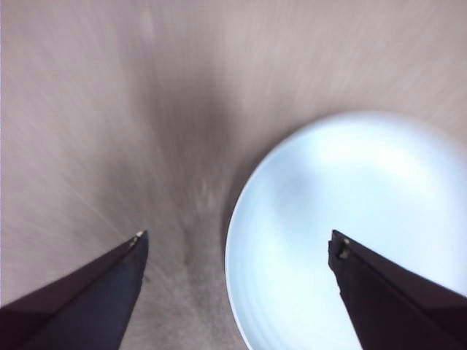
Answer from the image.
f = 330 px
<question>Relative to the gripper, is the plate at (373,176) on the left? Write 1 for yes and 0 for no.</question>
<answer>0</answer>
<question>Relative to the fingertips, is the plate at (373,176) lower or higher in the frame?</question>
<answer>higher</answer>
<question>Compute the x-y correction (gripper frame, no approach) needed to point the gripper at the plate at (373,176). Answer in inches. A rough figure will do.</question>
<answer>4 inches to the right, 1 inch down</answer>
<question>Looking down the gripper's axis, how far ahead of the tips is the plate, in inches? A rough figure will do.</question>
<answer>approximately 5 inches</answer>
